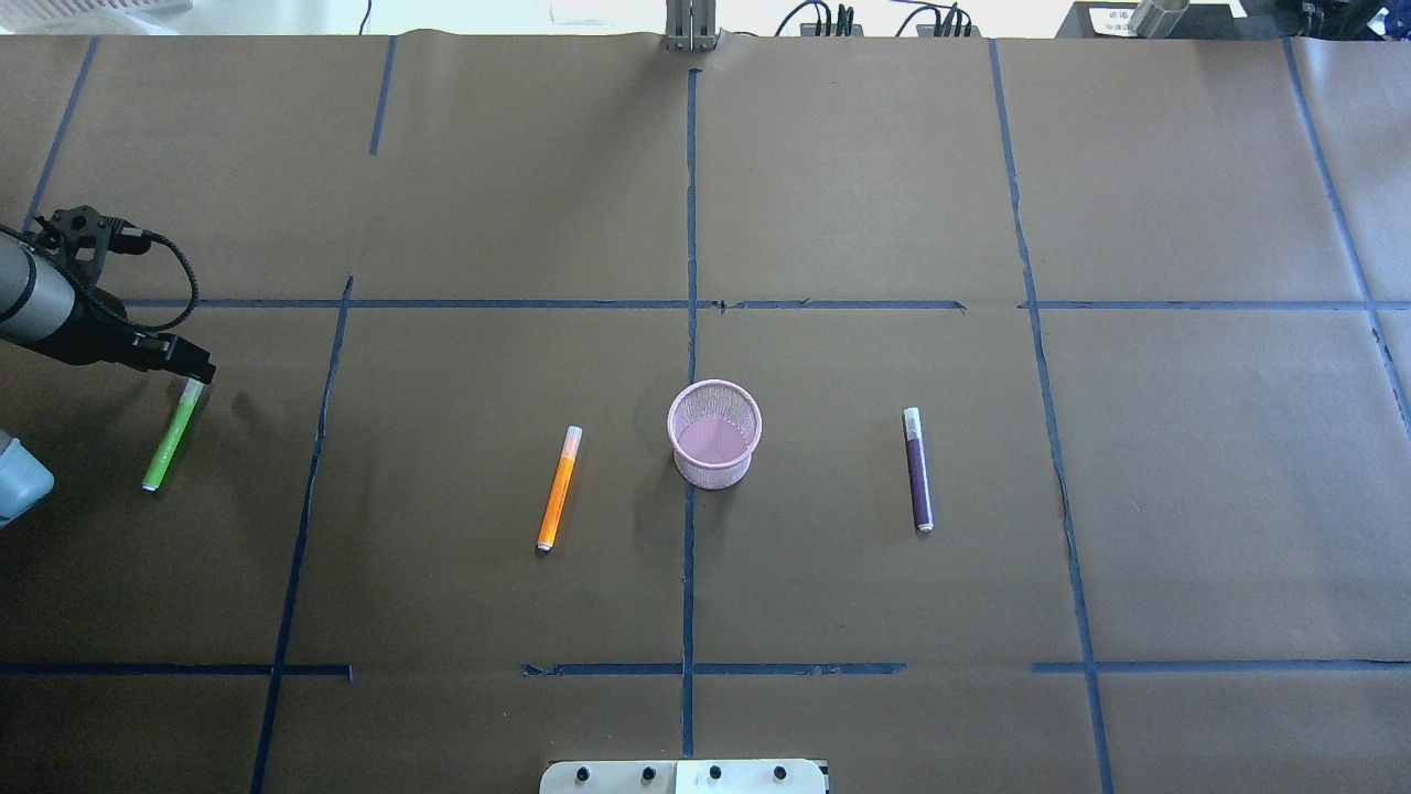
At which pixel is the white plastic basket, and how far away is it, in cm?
(44, 10), 112.9 cm
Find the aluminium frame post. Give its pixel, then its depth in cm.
(691, 24), 98.8 cm
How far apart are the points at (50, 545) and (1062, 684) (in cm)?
103.0
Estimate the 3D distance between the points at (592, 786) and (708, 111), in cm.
78.6
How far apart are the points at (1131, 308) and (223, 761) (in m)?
1.061
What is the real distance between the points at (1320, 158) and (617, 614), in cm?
103.5
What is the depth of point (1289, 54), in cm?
103.4
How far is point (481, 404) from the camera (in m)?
0.854
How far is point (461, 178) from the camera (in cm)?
95.8
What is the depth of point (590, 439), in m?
0.840
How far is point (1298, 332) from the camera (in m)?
0.896
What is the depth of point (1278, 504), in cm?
82.2
